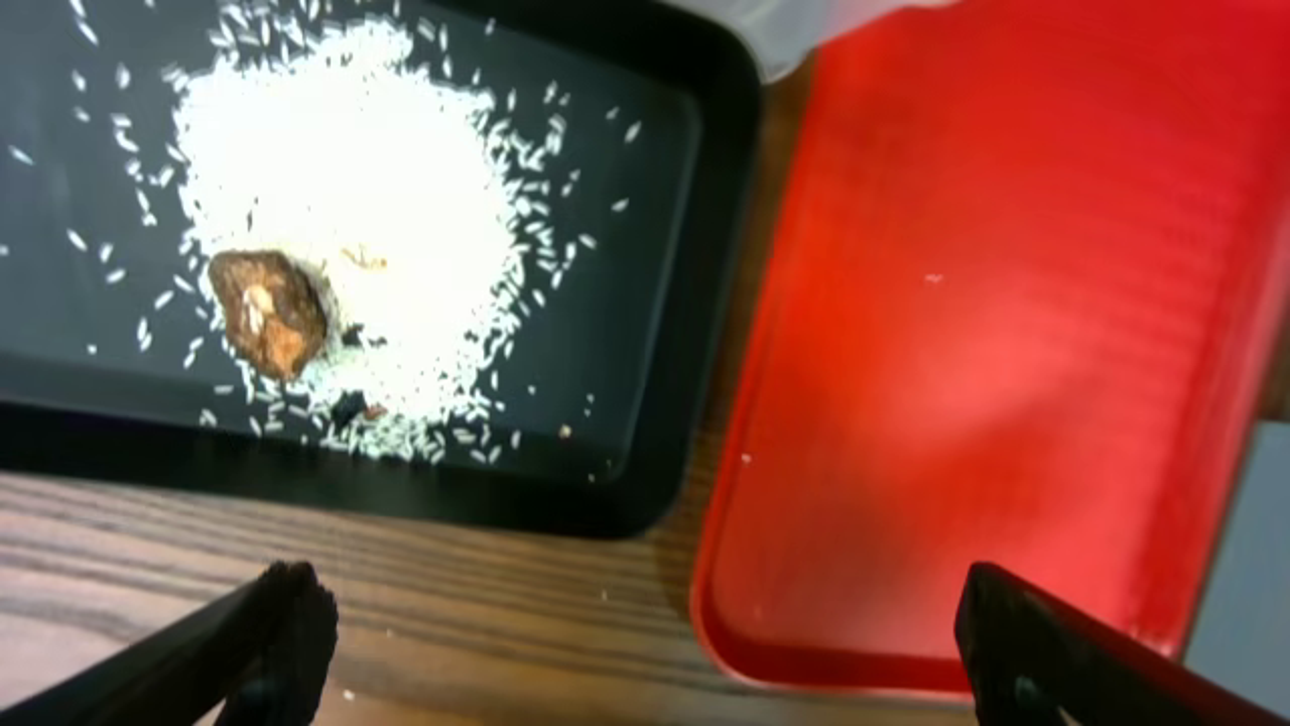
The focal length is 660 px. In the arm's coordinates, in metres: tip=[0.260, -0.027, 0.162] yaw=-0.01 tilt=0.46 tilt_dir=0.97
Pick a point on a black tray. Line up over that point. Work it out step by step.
Black tray: pixel (95, 412)
Going straight down, the gripper lands at: (526, 416)
Error right in the picture: about -0.144 m
Error up in the picture: about 0.007 m
Picture right, in the arm's axes = (cos(yaw), sin(yaw)) = (cos(-0.01), sin(-0.01)) = (1.000, -0.010)
Picture up, in the arm's axes = (-sin(yaw), cos(yaw)) = (0.010, 1.000)
Move = error right * picture right + error up * picture up = -0.144 * (1.000, -0.010) + 0.007 * (0.010, 1.000) = (-0.144, 0.008) m
New position = tip + move = (0.260, -0.027) + (-0.144, 0.008) = (0.116, -0.019) m
Distance to move = sqrt((-0.144)^2 + 0.008^2) = 0.144 m
Lined up before moving (within 0.02 m)? 0.144 >= 0.02, so no
